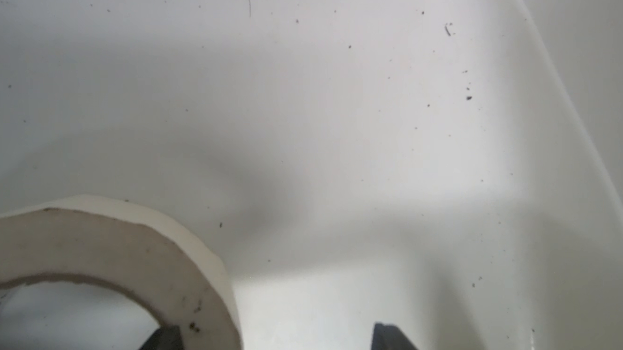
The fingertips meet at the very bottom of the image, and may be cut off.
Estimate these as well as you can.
> Can you see if the roll at (x=86, y=239) is left of the fingertips?
Options: Yes | No
Yes
> How much should the hand move up or down, in its own frame, to line up with the roll at (x=86, y=239)?
Options: 0.033 meters up | 0.033 meters down
0.033 meters up
